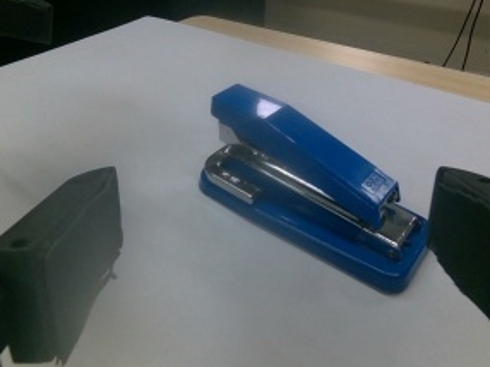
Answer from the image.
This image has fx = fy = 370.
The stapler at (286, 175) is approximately 5.8 cm in width.
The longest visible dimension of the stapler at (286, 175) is 12.8 cm.
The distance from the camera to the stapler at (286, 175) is 20.4 cm.
